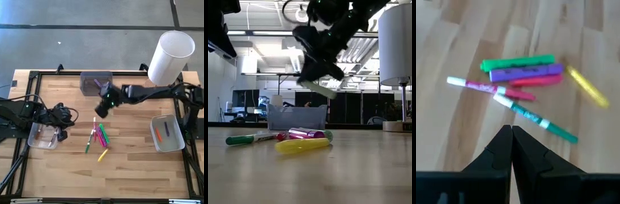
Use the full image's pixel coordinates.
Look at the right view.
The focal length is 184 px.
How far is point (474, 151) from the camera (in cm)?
24.9
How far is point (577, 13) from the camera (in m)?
0.36
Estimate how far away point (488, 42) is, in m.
0.32
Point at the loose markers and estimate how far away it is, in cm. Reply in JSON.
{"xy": [525, 81], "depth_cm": 28.4}
